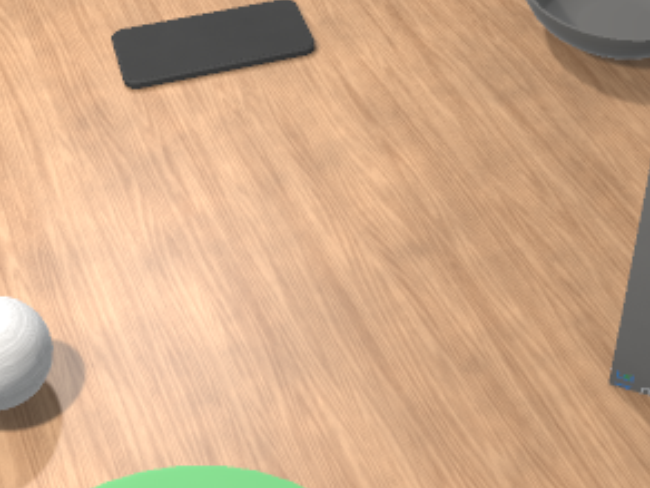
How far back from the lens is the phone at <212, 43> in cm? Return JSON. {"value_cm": 99.9}
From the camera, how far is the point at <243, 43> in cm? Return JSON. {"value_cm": 99.8}
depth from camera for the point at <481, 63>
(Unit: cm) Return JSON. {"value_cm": 98.4}
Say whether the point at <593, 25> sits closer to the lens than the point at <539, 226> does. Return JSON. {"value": false}
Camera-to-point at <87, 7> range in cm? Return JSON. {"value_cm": 105.3}
